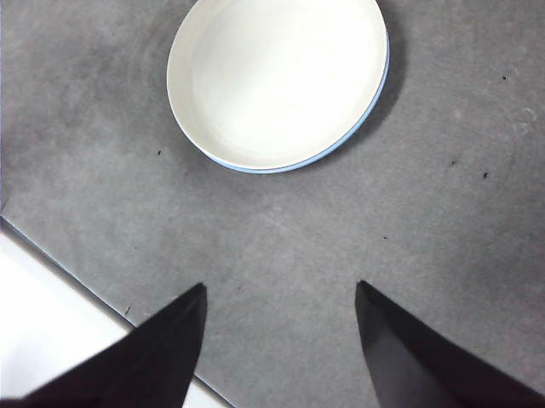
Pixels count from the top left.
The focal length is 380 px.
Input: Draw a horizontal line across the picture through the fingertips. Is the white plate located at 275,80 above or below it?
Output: above
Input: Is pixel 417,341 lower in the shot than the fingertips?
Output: yes
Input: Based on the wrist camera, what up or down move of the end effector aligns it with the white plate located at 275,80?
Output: up: 1.9 inches
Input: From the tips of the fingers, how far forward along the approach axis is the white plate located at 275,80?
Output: ~11.0 inches
